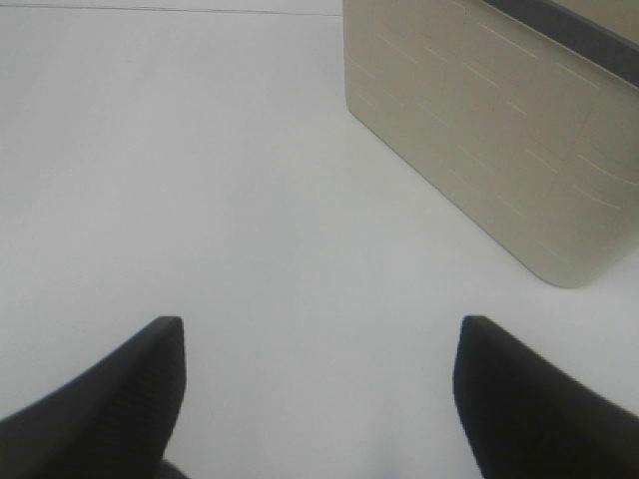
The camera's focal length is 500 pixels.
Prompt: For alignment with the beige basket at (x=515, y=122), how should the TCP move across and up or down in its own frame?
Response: Right: 6 inches, up: 1 inch

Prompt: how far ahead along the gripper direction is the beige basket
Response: About 10 inches

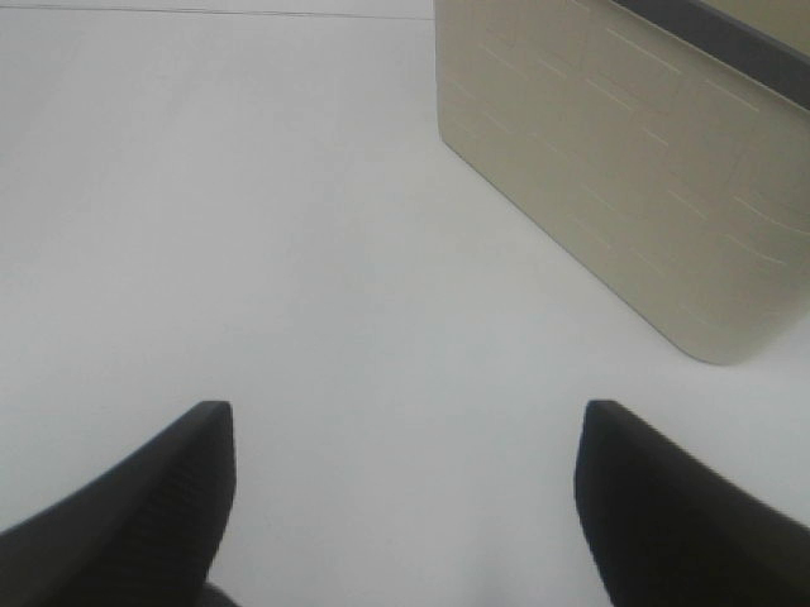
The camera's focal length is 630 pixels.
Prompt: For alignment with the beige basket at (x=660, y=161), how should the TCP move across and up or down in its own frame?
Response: Right: 6 inches, up: 0 inches

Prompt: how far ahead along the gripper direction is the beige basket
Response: About 9 inches

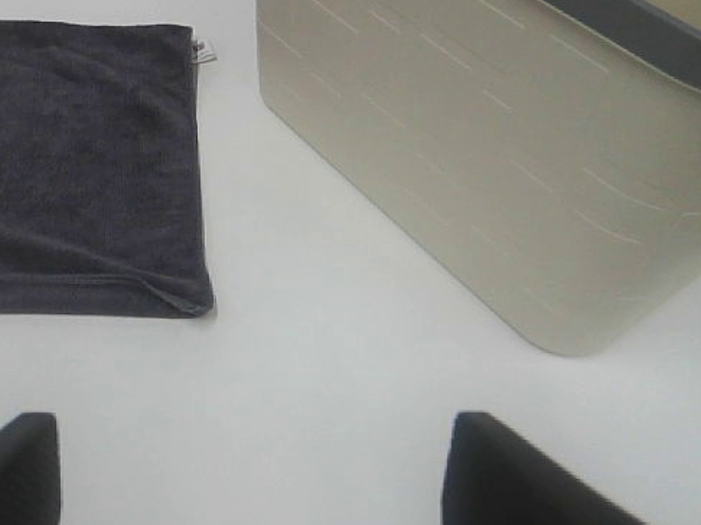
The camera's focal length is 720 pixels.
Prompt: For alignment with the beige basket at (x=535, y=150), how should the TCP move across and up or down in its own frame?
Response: Right: 5 inches, up: 0 inches

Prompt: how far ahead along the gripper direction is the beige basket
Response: About 9 inches

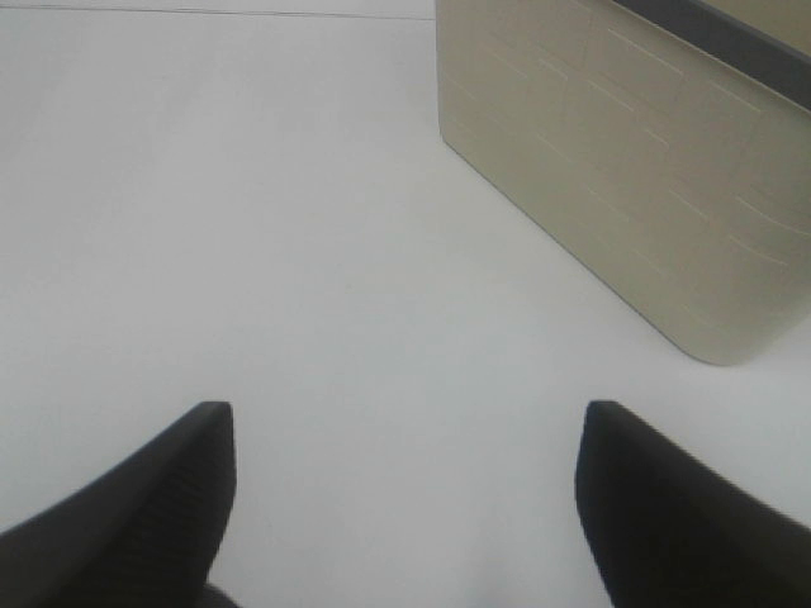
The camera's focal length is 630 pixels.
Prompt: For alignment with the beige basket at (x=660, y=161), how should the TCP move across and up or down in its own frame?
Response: Right: 6 inches, up: 0 inches

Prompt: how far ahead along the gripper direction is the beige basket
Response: About 9 inches

